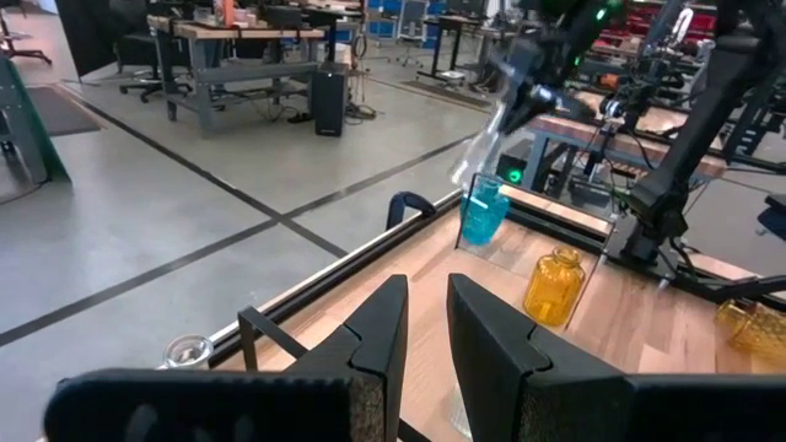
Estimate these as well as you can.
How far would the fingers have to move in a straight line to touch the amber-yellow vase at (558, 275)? 444 millimeters.
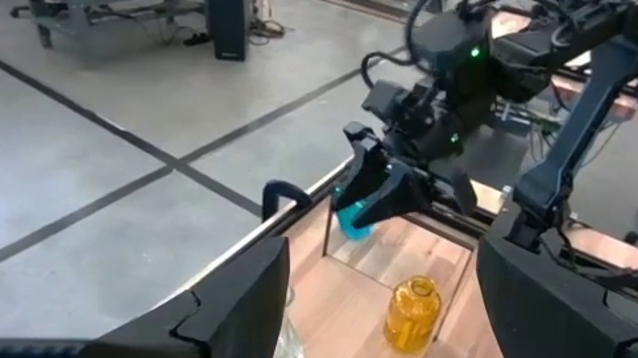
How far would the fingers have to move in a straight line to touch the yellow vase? 421 millimeters.
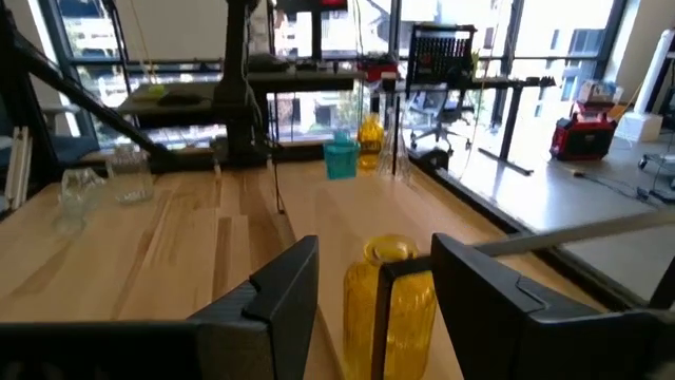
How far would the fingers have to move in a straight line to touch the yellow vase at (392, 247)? 120 millimeters.
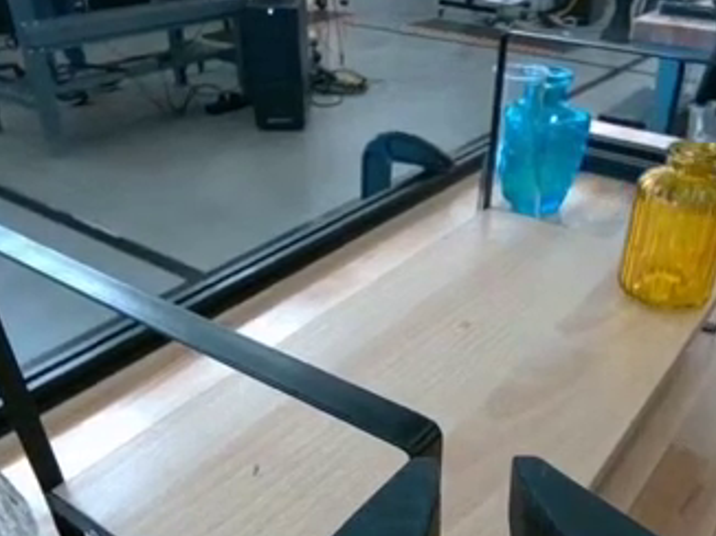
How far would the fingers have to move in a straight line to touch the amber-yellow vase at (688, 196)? 379 millimeters.
